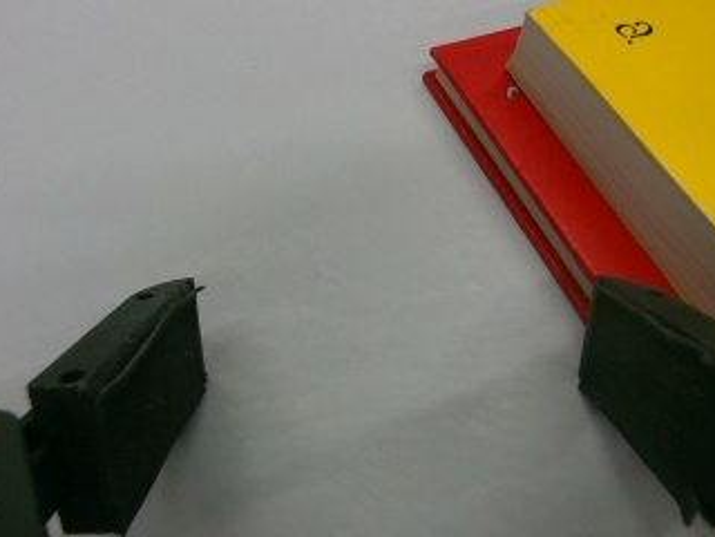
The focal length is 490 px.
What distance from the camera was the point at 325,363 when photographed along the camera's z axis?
4.07 inches

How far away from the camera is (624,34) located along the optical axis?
11.0cm

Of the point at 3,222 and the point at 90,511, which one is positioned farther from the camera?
the point at 3,222

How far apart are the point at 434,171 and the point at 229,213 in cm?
5.4

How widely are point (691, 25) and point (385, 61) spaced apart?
0.08 metres

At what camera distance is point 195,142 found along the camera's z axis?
0.13 m

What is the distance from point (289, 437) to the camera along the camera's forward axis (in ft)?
0.32

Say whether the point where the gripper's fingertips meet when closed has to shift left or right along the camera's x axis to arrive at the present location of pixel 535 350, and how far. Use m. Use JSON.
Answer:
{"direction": "right", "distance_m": 0.029}

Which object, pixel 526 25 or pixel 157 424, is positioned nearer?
pixel 157 424

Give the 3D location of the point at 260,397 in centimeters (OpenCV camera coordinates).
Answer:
(-2.0, 2.6, 10.0)

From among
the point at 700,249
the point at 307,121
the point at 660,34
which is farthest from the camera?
the point at 307,121

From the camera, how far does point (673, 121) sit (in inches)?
3.84

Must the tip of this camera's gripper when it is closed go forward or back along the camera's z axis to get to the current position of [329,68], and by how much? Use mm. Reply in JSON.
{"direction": "forward", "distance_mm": 33}

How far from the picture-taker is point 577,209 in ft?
0.36

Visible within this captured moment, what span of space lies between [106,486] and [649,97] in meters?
0.12

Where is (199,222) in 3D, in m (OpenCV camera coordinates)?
(-0.039, -0.011, 0.119)

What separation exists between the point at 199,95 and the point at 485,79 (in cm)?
8.0

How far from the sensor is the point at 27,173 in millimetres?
125

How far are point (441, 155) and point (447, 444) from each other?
7.4 cm

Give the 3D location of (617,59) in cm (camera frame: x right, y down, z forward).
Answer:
(5.7, -4.6, 10.6)

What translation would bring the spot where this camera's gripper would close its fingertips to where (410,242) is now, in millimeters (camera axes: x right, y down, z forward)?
(4, -14, 4)

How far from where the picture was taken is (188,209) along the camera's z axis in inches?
4.78

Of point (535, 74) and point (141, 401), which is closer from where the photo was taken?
point (141, 401)

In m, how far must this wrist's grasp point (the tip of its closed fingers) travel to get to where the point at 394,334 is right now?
0.01

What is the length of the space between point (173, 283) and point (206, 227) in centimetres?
3.8

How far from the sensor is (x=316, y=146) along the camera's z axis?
0.13m

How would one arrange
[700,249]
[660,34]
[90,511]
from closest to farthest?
[90,511], [700,249], [660,34]
